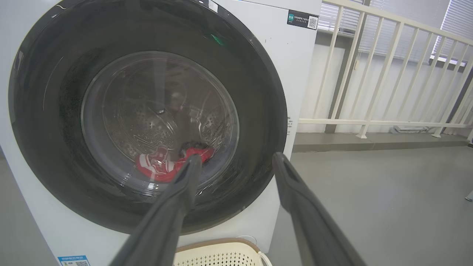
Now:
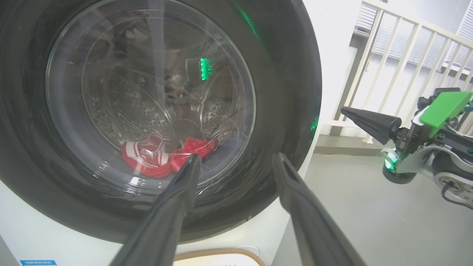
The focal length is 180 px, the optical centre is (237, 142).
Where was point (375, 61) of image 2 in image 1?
[363, 59]
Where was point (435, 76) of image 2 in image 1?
[424, 68]
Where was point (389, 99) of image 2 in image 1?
[379, 94]
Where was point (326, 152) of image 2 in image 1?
[321, 149]
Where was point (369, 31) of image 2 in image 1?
[354, 32]
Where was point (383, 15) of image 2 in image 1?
[365, 17]
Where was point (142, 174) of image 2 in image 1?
[156, 181]
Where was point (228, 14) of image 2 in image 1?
[211, 60]
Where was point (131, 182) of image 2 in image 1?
[149, 187]
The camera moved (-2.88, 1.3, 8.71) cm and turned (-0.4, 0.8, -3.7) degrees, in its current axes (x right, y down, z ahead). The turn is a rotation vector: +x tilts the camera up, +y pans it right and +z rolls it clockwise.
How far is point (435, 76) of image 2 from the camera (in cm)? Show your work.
Match in image 1: (424, 68)
Lens distortion: too large to triangulate
Depth ≈ 153.2 cm
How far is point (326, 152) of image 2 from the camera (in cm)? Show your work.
Match in image 1: (321, 149)
Lens distortion: small
Without the rotation = (321, 149) rotated by (0.4, -0.8, 3.7) degrees = (317, 153)
Disparity in x = 317 - 326 = -9 px, too small to triangulate
Depth ≈ 148.4 cm
